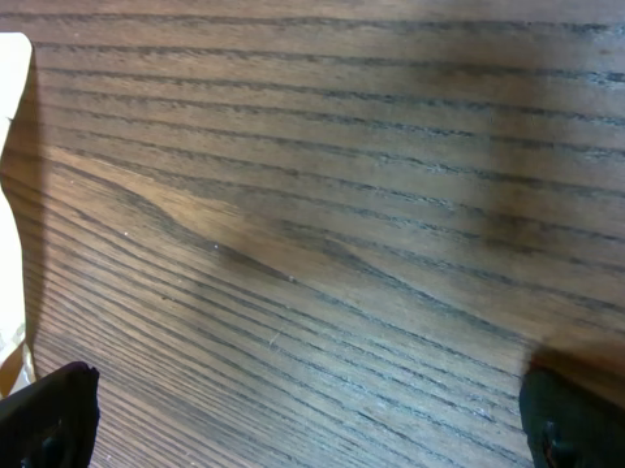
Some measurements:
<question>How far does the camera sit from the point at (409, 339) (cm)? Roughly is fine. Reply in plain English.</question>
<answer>The camera sees the point at (409, 339) at a depth of 11 centimetres.</answer>
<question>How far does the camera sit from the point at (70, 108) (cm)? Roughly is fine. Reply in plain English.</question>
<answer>The camera sees the point at (70, 108) at a depth of 13 centimetres.</answer>
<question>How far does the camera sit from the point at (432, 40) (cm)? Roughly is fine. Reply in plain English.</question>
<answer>The camera sees the point at (432, 40) at a depth of 9 centimetres.</answer>
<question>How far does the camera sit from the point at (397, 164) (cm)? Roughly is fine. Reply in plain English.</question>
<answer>The camera sees the point at (397, 164) at a depth of 10 centimetres.</answer>
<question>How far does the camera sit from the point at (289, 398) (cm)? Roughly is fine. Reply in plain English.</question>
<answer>The camera sees the point at (289, 398) at a depth of 13 centimetres.</answer>
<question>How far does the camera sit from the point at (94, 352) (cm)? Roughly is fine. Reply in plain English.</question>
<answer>The camera sees the point at (94, 352) at a depth of 16 centimetres.</answer>
